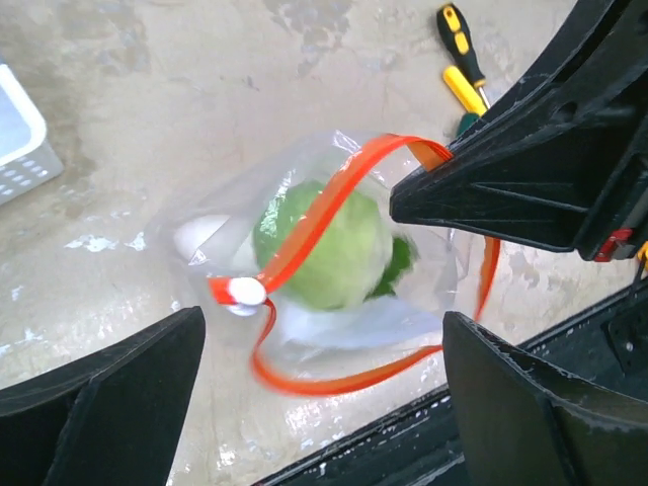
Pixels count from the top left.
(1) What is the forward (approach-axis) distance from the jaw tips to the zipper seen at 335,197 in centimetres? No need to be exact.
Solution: Approx. 6 centimeters.
